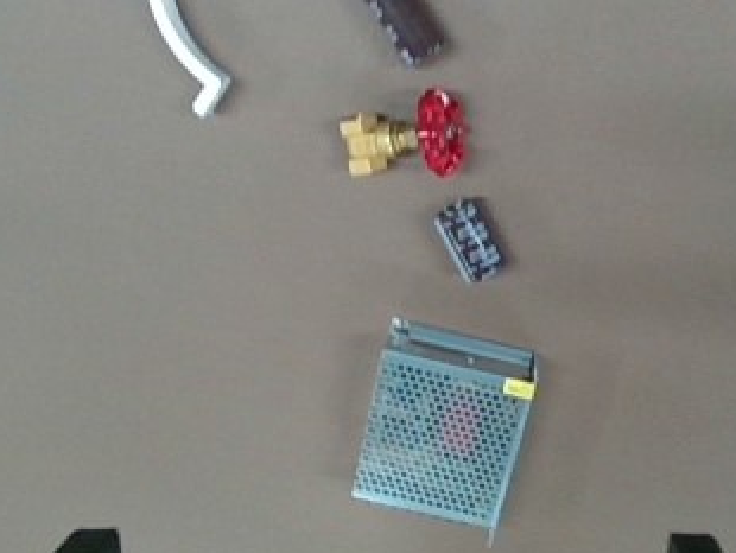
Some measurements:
The surface at [587, 501] and the surface at [316, 141] are 0.310m apart.
In camera coordinates, the surface at [110, 89] has a depth of 0.597m.
A string stretched from the surface at [155, 124] to the surface at [658, 506] would measure 0.426m.
The real-world distance between the surface at [110, 89] and the surface at [100, 297] is approximately 0.143m.
The distance between the camera and the surface at [316, 141] comes out to 0.587m.
Judging by eye, the surface at [100, 297] is 0.645m from the camera.
The camera sees the surface at [587, 501] at a depth of 0.637m.
